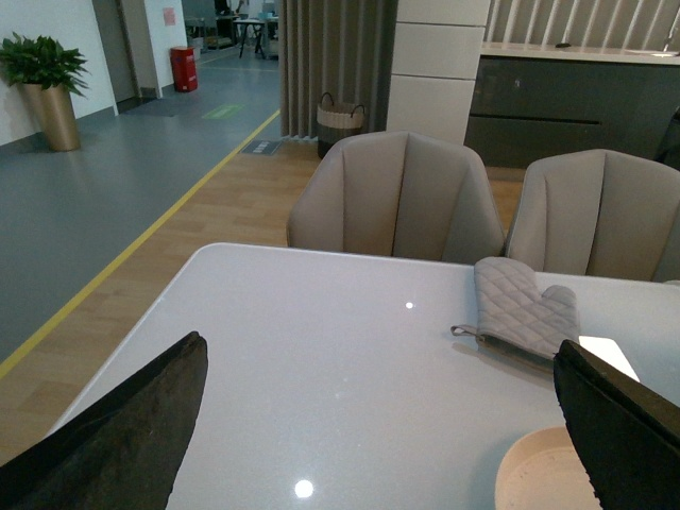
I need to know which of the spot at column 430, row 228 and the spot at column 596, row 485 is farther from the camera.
the spot at column 430, row 228

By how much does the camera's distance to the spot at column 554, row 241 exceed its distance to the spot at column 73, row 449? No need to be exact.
roughly 83 centimetres

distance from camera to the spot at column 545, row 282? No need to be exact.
roughly 76 centimetres

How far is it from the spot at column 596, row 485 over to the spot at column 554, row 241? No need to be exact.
roughly 91 centimetres

